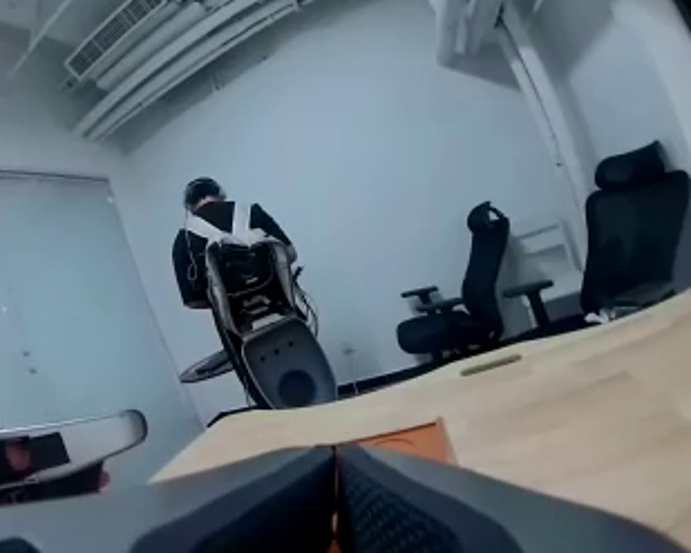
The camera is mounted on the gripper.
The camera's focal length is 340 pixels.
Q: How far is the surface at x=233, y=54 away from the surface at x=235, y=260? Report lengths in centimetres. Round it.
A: 198 centimetres
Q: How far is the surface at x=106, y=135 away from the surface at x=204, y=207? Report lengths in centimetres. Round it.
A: 180 centimetres
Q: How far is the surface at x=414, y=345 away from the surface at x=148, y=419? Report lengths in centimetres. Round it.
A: 192 centimetres
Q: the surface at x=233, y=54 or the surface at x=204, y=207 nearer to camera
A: The surface at x=204, y=207
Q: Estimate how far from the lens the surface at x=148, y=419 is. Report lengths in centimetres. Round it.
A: 209 centimetres
